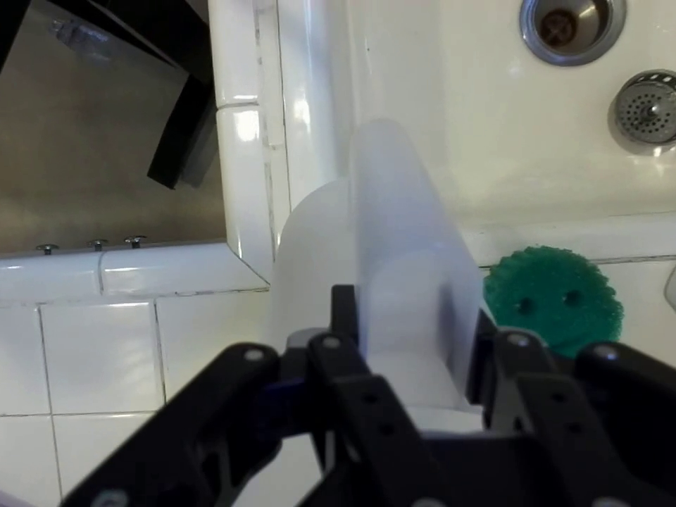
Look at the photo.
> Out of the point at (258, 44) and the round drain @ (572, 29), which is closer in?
Should be the point at (258, 44).
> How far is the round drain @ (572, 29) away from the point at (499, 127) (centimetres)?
About 13.4 centimetres, straight-line.
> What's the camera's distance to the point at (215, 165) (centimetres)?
That's 135.0 centimetres.
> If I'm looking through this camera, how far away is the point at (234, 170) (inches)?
Looks like 17.0 inches.
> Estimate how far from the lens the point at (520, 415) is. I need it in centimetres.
Estimated at 10.2 centimetres.
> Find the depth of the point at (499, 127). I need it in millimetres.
Roughly 599 millimetres from the viewpoint.
